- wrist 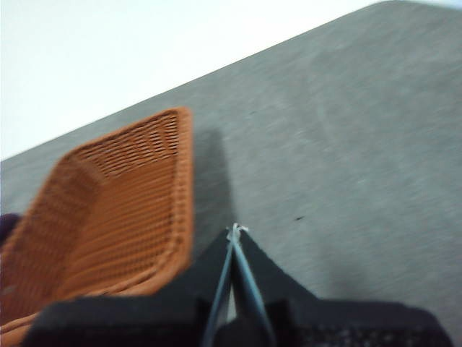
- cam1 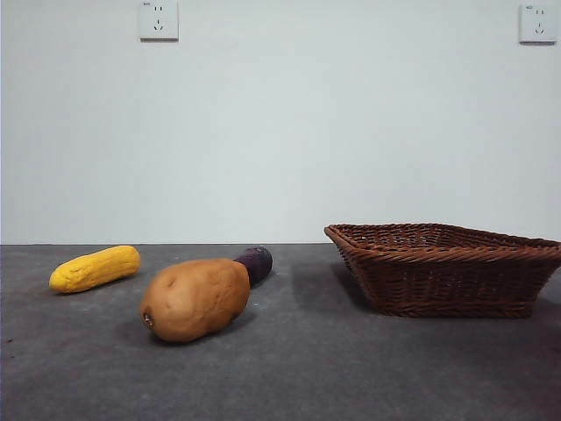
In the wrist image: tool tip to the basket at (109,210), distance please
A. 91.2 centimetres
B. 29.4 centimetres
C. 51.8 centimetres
B.
